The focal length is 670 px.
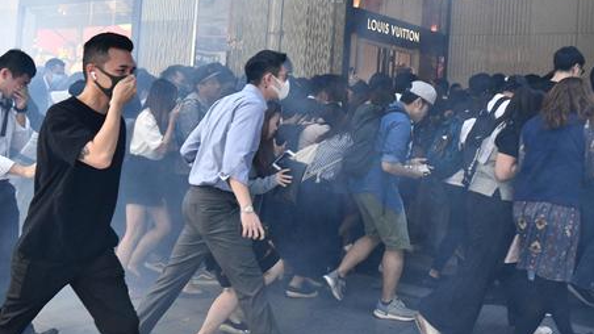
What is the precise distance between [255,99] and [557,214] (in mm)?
1479

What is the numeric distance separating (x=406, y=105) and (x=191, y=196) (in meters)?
1.75

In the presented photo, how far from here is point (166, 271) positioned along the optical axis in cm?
308

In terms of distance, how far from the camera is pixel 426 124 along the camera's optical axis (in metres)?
5.78

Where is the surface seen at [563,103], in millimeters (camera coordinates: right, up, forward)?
(1222, 293, 3079)

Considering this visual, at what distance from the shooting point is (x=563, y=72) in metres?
3.65

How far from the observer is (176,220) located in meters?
4.95

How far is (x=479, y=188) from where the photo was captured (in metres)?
3.62

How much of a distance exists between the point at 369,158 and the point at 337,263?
0.97 meters

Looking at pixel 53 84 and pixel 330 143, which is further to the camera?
pixel 53 84

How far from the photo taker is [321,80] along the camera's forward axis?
526 centimetres

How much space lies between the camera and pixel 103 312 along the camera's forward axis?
7.41ft

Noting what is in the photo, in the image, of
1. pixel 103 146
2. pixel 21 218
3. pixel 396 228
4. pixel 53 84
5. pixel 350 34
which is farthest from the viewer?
pixel 350 34

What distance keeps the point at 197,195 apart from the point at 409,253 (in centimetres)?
302

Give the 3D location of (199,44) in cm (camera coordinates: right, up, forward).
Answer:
(-115, 145, 782)

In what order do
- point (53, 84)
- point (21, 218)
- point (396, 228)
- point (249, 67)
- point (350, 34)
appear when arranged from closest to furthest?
point (249, 67) → point (396, 228) → point (21, 218) → point (53, 84) → point (350, 34)

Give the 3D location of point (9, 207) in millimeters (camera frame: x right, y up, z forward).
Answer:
(-1416, -197, 3298)

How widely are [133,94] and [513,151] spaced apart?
1.93 metres

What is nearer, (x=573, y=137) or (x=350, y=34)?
(x=573, y=137)

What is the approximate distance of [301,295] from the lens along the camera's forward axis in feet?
14.8

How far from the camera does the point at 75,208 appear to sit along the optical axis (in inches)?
86.0

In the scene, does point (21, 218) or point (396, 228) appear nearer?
point (396, 228)

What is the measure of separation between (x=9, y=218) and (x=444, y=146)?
118 inches
